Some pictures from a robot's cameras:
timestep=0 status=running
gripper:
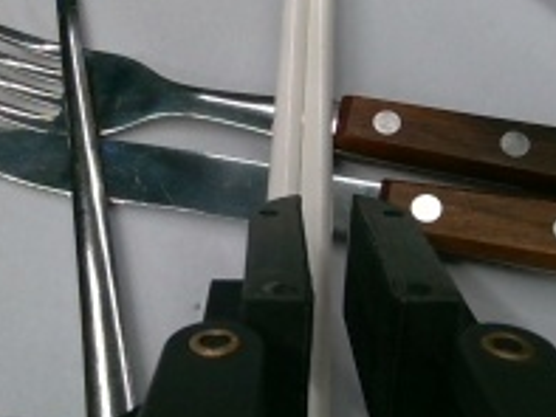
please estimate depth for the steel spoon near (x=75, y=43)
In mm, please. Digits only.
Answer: 149
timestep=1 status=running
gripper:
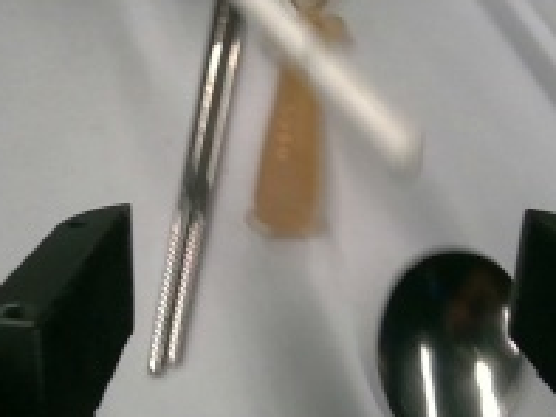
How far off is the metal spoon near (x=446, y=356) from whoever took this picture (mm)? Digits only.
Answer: 150
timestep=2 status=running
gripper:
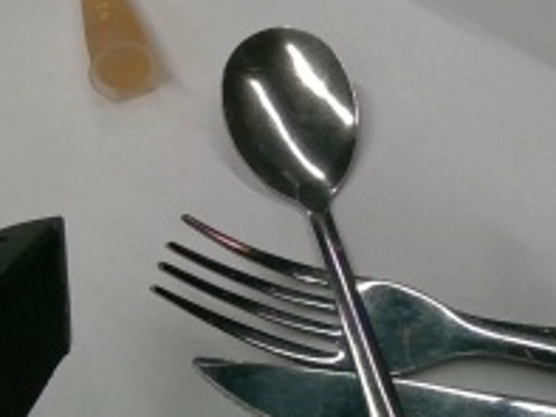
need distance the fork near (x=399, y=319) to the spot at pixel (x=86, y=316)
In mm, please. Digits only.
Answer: 73
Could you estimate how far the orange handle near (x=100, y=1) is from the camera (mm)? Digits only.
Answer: 191
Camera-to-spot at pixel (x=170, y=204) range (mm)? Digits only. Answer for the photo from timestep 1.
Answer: 185
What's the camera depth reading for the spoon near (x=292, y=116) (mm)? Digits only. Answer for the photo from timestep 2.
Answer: 160
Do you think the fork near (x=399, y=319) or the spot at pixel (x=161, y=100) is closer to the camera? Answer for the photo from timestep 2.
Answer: fork near (x=399, y=319)
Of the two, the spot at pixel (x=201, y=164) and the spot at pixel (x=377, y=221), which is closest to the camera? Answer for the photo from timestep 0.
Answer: spot at pixel (x=377, y=221)
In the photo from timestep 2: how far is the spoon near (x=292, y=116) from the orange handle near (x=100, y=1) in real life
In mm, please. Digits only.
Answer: 79
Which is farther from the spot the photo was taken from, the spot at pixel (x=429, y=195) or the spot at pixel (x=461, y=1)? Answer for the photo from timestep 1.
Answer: spot at pixel (x=461, y=1)
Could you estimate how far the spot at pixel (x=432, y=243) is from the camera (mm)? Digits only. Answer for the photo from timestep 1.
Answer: 175
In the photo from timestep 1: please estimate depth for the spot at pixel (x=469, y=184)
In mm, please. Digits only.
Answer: 183
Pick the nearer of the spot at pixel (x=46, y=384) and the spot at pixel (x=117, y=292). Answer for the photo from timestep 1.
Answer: spot at pixel (x=46, y=384)
